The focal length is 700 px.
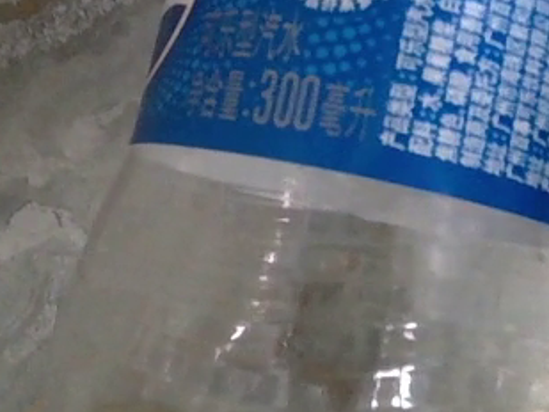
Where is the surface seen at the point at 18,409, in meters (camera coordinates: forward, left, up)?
(0.126, 0.046, -0.036)

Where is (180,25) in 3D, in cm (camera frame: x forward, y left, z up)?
(7.7, 1.0, 2.0)

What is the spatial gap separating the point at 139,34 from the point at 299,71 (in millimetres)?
64

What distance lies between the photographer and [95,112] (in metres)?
0.124

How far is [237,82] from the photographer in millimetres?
71

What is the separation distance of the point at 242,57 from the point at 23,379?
8.2cm

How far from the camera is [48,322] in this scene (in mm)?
125

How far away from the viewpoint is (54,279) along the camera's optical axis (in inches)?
4.92

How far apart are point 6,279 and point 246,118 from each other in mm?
75

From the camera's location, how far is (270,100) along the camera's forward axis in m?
0.069

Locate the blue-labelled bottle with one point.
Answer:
[391,41]

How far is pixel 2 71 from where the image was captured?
0.125 meters

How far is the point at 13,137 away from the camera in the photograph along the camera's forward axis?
0.411ft

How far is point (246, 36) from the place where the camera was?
0.232 ft
